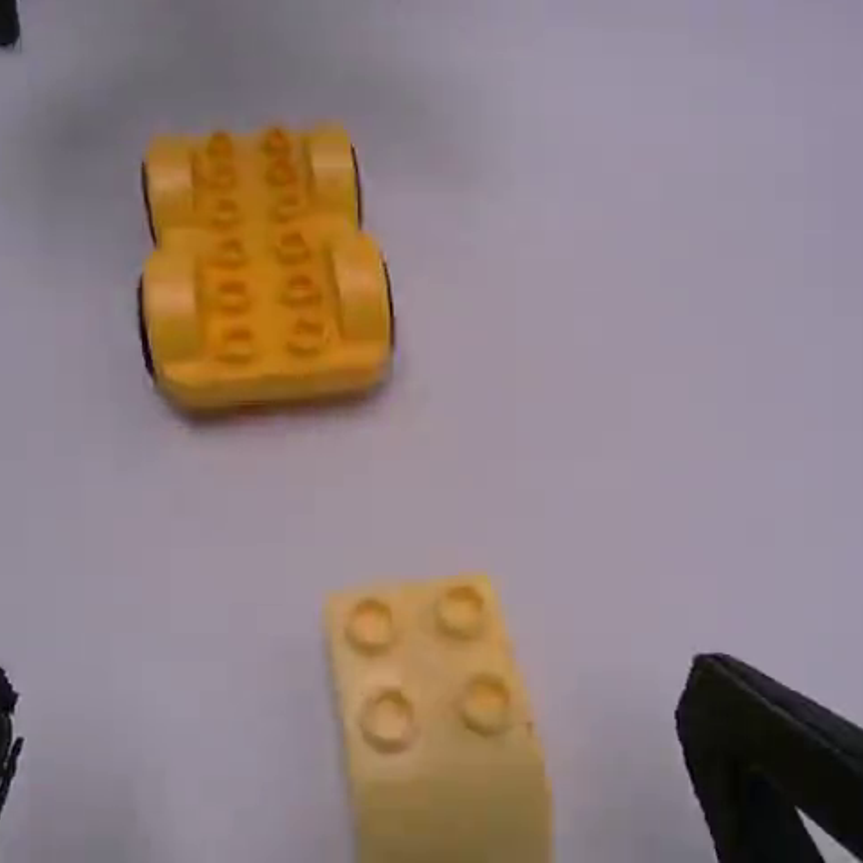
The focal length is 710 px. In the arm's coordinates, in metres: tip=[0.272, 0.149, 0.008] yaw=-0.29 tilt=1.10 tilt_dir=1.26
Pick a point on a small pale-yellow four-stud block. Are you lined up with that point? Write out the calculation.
Small pale-yellow four-stud block: pixel (452, 791)
Where the gripper would land if it went straight down: (346, 741)
Error right in the picture ≈ 0.016 m
Error up in the picture ≈ -0.007 m
Picture right, in the arm's axes = (cos(yaw), sin(yaw)) = (cos(-0.29), sin(-0.29)) = (0.958, -0.286)
Picture up, in the arm's axes = (-sin(yaw), cos(yaw)) = (0.286, 0.958)
Move = error right × picture right + error up × picture up = 0.016 × (0.958, -0.286) + (-0.007) × (0.286, 0.958) = (0.013, -0.011) m
New position = tip + move = (0.272, 0.149) + (0.013, -0.011) = (0.285, 0.138) m
Length of the move = √(0.013² + (-0.011)²) = 0.017 m
Lined up (within 0.02 m)? 0.017 < 0.02, so yes
